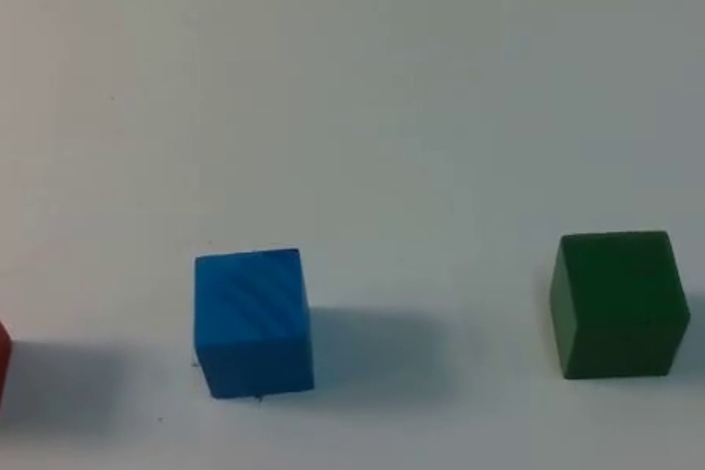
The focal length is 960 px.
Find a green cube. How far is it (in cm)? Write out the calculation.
Position in the image: (616, 304)
Endpoints: (616, 232), (622, 376)
Size in the image = sqrt((622 - 616)^2 + (376 - 232)^2) = 144 px
Actual size: about 6.7 cm
Depth = focal length * actual size / size in the image = 960 * 6.7 / 144 = 44.7 cm
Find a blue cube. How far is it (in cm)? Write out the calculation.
Position in the image: (253, 323)
Endpoints: (245, 253), (257, 397)
Size in the image = sqrt((257 - 245)^2 + (397 - 253)^2) = 144 px
Actual size: about 6.9 cm
Depth = focal length * actual size / size in the image = 960 * 6.9 / 144 = 46.0 cm
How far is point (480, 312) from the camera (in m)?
0.48
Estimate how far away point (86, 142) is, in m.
0.57
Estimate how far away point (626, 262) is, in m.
0.43
